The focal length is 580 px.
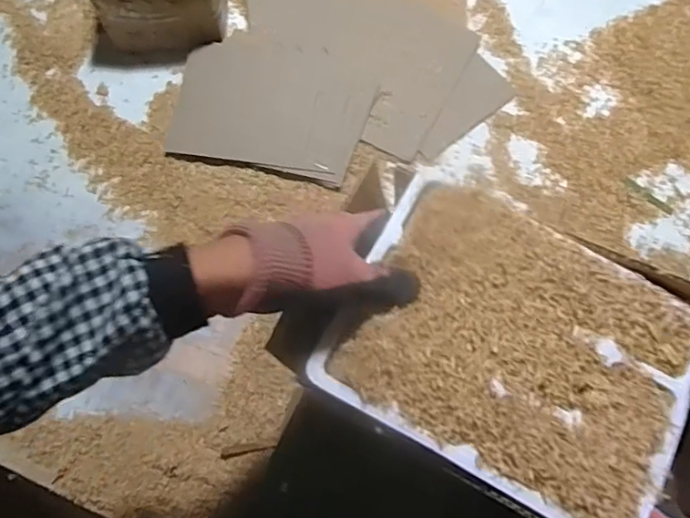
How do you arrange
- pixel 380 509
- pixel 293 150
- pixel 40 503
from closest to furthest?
pixel 380 509 → pixel 40 503 → pixel 293 150

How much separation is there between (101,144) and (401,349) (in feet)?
1.974

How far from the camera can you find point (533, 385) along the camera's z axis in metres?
0.408

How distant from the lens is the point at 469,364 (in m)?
0.405

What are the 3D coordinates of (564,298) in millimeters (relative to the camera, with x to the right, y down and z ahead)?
(155, 27, 422)

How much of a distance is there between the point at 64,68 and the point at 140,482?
0.611 metres

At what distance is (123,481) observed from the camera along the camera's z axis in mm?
640

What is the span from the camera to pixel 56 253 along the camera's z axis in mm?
317

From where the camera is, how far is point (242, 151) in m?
0.794

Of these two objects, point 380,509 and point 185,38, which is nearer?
point 380,509

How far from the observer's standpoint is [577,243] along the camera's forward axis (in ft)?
1.436

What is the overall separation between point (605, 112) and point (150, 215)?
65.3 centimetres

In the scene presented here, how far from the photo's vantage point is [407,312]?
1.346 ft

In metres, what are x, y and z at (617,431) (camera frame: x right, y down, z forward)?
(0.182, 0.115, 0.405)

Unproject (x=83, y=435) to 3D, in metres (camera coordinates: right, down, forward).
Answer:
(-0.305, 0.204, 0.665)

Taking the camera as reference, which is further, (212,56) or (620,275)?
(212,56)

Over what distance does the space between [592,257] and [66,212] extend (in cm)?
66.5

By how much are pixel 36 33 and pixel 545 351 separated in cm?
88.2

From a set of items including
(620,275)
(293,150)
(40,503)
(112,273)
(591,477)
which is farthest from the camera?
(293,150)

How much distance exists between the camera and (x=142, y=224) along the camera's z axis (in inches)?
30.03

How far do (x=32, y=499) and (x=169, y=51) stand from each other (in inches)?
24.45

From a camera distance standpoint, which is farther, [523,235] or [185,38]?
[185,38]

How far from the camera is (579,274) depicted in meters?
0.427
